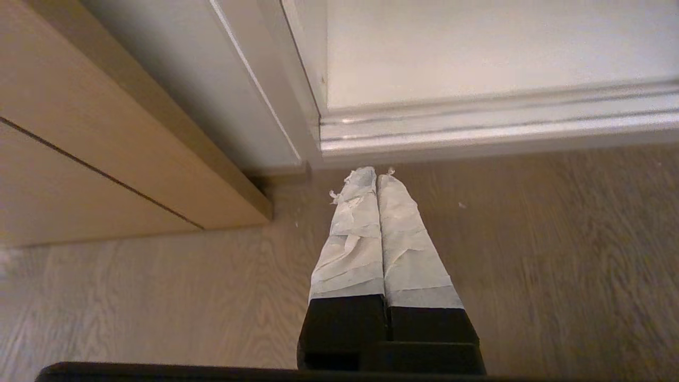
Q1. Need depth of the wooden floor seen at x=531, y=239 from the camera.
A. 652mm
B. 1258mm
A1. A. 652mm

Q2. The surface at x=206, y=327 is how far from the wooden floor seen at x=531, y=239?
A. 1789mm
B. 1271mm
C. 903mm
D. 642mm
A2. D. 642mm

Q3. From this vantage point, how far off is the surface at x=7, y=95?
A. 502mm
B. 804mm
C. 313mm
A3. C. 313mm

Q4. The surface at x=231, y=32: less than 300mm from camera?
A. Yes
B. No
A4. B. No

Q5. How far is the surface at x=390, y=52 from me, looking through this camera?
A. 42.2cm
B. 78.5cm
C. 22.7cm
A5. B. 78.5cm

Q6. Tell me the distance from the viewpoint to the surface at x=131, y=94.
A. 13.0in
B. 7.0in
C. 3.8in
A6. A. 13.0in

